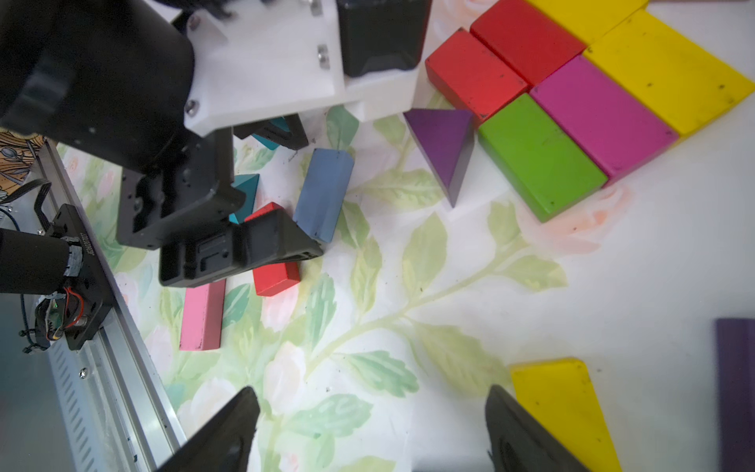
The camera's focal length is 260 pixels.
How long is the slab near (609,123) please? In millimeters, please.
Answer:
59
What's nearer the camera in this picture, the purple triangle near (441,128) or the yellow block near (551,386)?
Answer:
yellow block
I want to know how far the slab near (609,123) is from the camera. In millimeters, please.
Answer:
124
